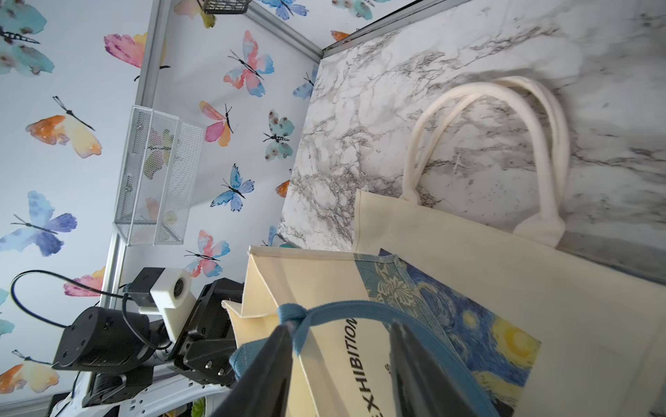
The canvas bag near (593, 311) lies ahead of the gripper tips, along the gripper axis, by 3.5 inches.
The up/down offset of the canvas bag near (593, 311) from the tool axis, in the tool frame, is 3.4 inches down.
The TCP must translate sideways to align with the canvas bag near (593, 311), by 9.3 inches to the right.
